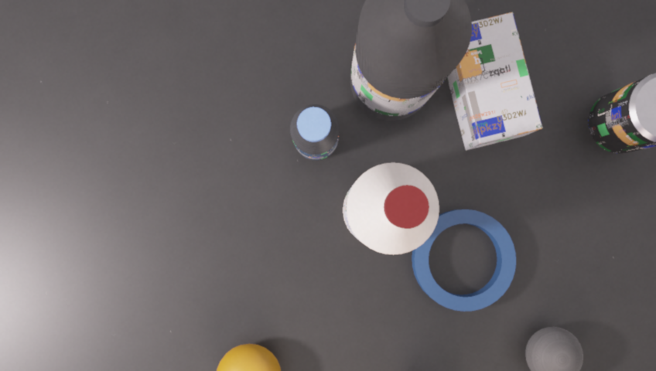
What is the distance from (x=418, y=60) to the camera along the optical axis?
0.581m

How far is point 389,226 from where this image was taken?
597mm

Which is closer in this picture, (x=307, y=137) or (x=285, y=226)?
(x=307, y=137)

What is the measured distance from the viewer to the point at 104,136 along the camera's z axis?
0.837 meters

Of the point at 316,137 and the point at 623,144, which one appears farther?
the point at 623,144

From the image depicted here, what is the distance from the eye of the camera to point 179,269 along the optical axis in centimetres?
83.2

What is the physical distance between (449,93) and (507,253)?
18.0 centimetres

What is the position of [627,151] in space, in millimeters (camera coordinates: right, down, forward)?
(310, -35, 811)

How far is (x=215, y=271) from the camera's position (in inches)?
32.73

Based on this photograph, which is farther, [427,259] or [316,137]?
[427,259]

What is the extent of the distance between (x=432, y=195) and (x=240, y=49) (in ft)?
1.024

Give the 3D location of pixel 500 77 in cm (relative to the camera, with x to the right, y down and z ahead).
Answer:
(16.7, -10.5, 76.1)

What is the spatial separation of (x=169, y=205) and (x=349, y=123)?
0.211 metres

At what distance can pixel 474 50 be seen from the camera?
76.2cm

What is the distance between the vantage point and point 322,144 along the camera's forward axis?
72.8 centimetres

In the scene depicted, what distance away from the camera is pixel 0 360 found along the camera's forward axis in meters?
0.828

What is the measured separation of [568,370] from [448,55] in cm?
36.8
